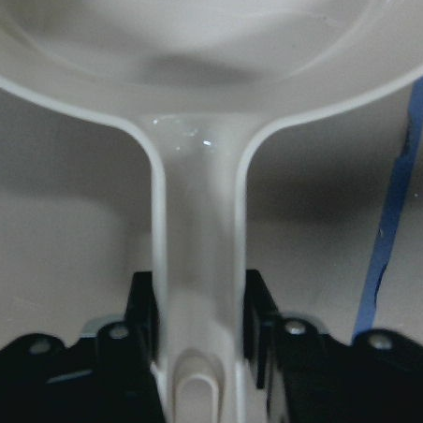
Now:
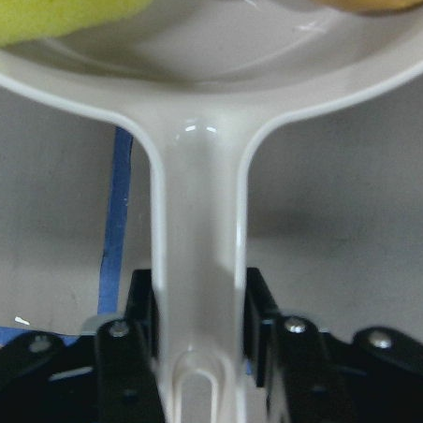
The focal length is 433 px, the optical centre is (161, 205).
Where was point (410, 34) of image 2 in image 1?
out of view
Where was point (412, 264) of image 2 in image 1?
out of view
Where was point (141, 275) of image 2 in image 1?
on the gripper
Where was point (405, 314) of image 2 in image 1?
out of view
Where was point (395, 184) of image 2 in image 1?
out of view
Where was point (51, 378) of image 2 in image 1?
on the gripper
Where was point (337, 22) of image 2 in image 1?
out of view
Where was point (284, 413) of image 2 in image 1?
on the gripper
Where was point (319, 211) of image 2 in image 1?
out of view
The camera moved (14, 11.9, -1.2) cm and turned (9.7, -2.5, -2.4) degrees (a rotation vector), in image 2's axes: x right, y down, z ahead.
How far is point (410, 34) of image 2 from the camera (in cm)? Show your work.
Match in image 1: out of view, so can't triangulate
Estimated depth ≈ 14.9 cm
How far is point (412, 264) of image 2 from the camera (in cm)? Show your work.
Match in image 1: out of view, so can't triangulate
Estimated depth ≈ 22.5 cm
